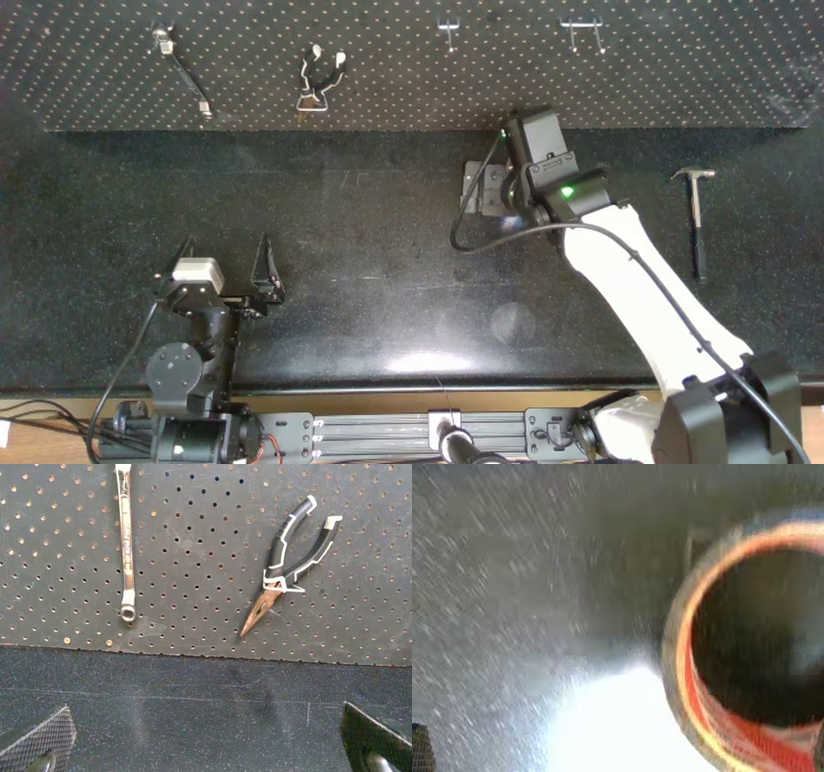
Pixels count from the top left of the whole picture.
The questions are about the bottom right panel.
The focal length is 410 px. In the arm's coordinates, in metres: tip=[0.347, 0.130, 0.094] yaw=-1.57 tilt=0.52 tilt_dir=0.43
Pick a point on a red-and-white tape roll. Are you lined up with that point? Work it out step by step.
Red-and-white tape roll: at (808, 669)
Where the gripper would land: (672, 668)
Gap right in the picture ≈ 0.057 m
Gap up in the picture ≈ 0.004 m
Picture right, in the arm's axes = (cos(yaw), sin(yaw)) = (cos(-1.57), sin(-1.57)) = (0.001, -1.000)
Picture up, in the arm's axes = (-sin(yaw), cos(yaw)) = (1.000, 0.001)
Move = gap right · picture right + gap up · picture up = 0.057 · (0.001, -1.000) + 0.004 · (1.000, 0.001) = (0.004, -0.057) m
New position = tip + move = (0.347, 0.130) + (0.004, -0.057) = (0.351, 0.073) m
Distance to move = √(0.004² + (-0.057)²) = 0.057 m
Lined up (within 0.02 m)? 0.057 ≥ 0.02, so no
